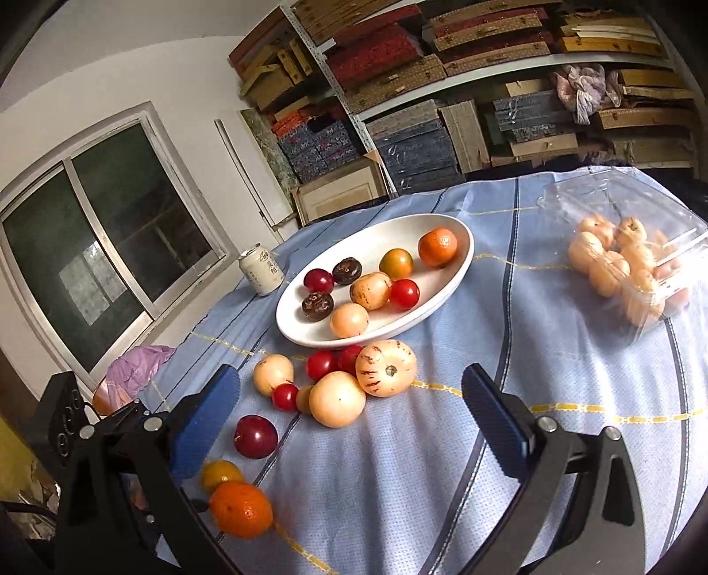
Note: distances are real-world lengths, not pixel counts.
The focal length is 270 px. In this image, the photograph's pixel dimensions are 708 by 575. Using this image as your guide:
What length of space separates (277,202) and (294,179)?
0.230 meters

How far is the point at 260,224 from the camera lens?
5.236 feet

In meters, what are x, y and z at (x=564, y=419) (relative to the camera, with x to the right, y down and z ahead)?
(0.132, 0.079, 0.114)

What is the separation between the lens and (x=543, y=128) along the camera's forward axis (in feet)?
2.674

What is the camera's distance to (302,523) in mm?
136

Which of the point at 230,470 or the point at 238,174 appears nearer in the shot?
the point at 230,470

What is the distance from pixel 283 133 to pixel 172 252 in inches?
41.40

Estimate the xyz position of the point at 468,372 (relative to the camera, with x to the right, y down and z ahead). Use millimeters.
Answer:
(51, 35, 105)

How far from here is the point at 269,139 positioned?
5.190 ft

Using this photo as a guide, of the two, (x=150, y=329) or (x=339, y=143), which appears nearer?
(x=150, y=329)

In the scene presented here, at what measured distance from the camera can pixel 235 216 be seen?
1.468 m

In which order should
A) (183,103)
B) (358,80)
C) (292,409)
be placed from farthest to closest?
(183,103), (358,80), (292,409)

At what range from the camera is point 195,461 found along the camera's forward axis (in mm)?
66

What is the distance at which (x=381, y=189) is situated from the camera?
53.92 inches

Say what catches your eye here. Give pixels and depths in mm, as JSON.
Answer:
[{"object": "yellow-orange fruit", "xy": [221, 473], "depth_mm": 163}, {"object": "drink can", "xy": [261, 274], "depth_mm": 487}, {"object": "dark red plum", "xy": [255, 435], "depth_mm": 191}, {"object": "pale round fruit", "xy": [337, 398], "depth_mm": 190}, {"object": "white plate", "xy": [390, 232], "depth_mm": 412}, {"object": "orange", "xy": [241, 508], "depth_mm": 129}]

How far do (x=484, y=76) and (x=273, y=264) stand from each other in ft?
3.952

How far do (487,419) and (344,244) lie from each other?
1.237 ft

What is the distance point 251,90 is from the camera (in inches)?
54.60
